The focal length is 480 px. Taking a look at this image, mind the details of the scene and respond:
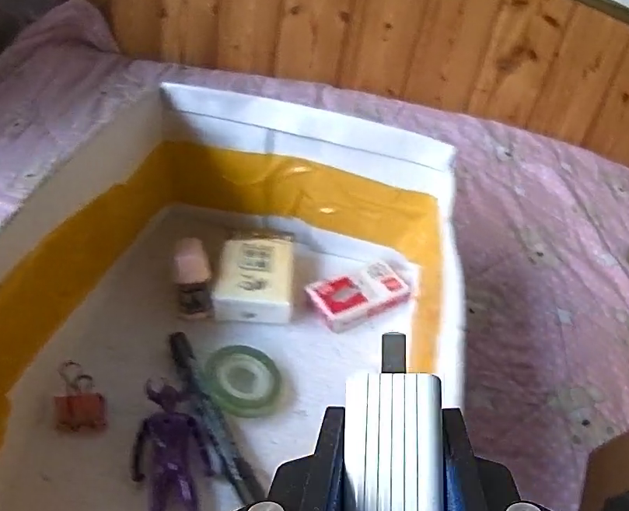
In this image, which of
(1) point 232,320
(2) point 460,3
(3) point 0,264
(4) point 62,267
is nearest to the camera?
(3) point 0,264

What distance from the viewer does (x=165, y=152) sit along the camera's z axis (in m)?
0.367

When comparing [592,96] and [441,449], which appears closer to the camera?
[441,449]

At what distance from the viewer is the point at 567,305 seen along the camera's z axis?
381mm

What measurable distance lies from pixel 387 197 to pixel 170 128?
0.175m

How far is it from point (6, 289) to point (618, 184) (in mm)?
683

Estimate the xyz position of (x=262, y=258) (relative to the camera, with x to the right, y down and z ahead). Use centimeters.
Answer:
(-3.8, 0.2, 34.5)

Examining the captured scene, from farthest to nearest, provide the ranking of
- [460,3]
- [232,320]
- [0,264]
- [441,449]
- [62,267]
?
[460,3] → [232,320] → [62,267] → [0,264] → [441,449]

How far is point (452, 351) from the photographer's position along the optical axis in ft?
0.622

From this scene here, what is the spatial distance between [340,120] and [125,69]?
1.533 ft

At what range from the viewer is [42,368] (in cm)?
26.1

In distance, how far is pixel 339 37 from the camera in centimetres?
59.6

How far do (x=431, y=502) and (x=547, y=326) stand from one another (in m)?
0.324

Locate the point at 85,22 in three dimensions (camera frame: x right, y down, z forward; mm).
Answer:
(-350, -347, 597)

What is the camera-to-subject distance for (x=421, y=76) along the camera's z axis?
610 mm

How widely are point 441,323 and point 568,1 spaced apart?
0.513 meters

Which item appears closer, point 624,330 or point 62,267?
point 62,267

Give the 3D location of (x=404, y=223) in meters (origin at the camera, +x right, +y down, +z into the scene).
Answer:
(0.068, -0.024, 0.357)

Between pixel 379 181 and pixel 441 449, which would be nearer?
pixel 441 449

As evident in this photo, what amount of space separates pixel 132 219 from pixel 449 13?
458mm

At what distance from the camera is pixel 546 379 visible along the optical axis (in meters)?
0.321

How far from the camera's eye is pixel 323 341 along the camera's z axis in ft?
1.074

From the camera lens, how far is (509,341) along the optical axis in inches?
13.59
